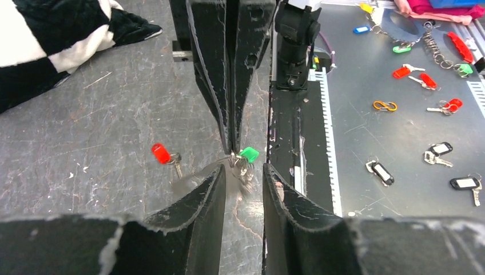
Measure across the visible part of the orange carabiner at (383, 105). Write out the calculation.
Real size ~ 5.3 cm
Endpoints: (373, 105), (396, 107)
Size in the image = sqrt((396 - 373)**2 + (107 - 105)**2) = 23 px
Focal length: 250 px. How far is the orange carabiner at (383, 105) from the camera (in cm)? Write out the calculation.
Depth = focal length * real size / size in the image = 250 * 5.3 / 23 = 57.6 cm
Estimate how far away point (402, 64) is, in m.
0.606
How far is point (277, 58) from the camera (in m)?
0.597
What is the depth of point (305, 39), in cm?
50.3
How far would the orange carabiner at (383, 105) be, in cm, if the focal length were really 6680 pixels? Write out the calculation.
Depth = focal length * real size / size in the image = 6680 * 5.3 / 23 = 1539.3 cm
